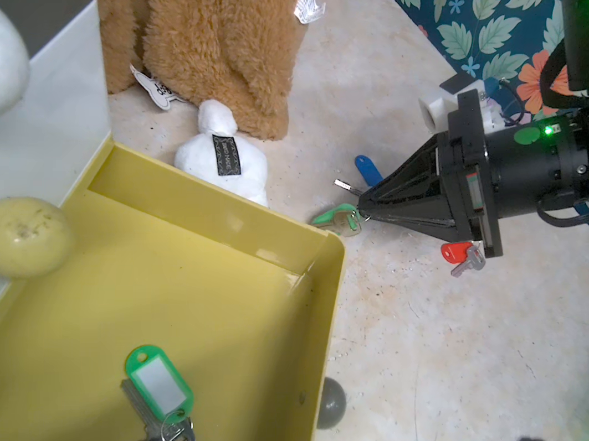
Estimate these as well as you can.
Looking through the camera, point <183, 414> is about 22.0 centimeters away.
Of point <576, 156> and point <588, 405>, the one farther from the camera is point <588, 405>.
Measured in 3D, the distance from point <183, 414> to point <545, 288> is 39.1 centimeters.
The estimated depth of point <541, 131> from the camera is 21.2 centimeters.
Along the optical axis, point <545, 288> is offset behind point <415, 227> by 12.4 centimeters.
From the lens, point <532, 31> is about 54.6 centimeters away.
